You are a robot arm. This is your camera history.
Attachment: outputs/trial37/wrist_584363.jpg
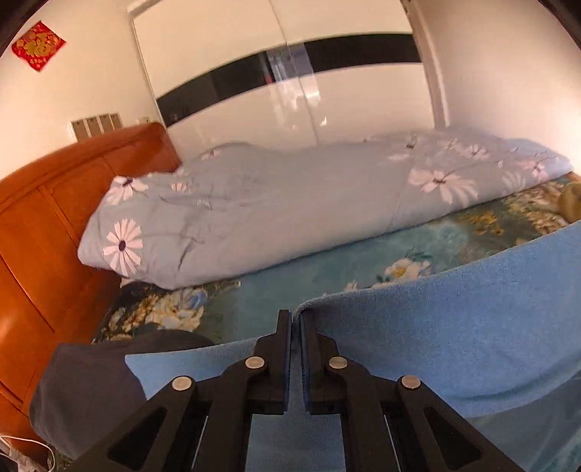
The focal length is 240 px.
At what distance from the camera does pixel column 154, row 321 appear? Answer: 50.7 cm or so.
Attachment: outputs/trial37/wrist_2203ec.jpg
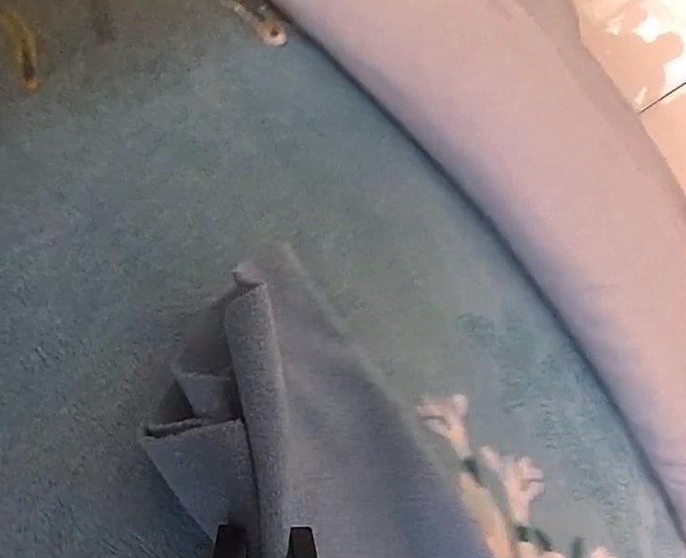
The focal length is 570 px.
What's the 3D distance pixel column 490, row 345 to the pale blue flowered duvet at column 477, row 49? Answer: I get 20.3 cm.
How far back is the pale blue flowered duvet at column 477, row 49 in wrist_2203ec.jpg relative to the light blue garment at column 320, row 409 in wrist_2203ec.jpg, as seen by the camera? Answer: The gap is 17.3 cm.
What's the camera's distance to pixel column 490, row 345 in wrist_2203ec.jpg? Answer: Around 28.4 cm.
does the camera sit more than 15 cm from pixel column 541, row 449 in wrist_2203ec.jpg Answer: yep
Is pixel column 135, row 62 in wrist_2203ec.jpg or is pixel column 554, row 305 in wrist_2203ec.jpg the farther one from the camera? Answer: Pixel column 554, row 305 in wrist_2203ec.jpg is the farther one.
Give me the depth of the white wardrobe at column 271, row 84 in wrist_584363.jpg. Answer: It's roughly 140.6 cm from the lens.
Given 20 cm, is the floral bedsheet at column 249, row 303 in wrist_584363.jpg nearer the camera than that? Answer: nope
